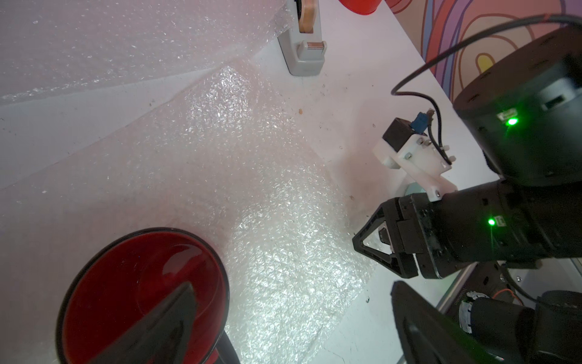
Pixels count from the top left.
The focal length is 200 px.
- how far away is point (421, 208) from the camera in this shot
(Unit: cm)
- 17.6 cm
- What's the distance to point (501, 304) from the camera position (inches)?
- 10.2 in
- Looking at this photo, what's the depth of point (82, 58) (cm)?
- 21.6 cm
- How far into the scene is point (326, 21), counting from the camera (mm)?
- 347 mm
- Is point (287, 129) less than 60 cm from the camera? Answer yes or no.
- yes
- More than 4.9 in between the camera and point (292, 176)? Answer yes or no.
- yes
